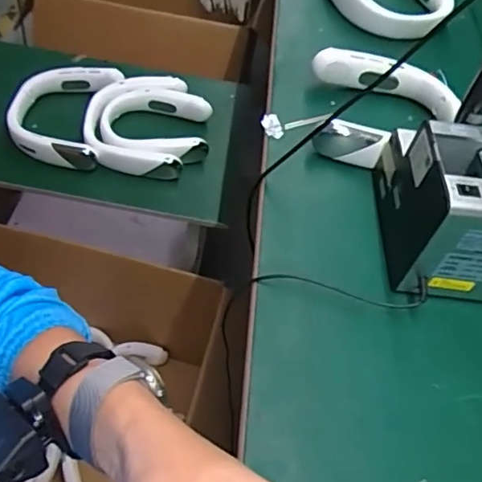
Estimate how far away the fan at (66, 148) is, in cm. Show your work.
Edges: (12, 140), (122, 73)
True size ≈ 25.0 cm
Size in pixels = √((122 − 12)² + (140 − 73)²) = 129 px
Focal length ≈ 560 px
Distance = focal length × true size ÷ size in pixels = 560 × 25.0 ÷ 129 = 108.5 cm
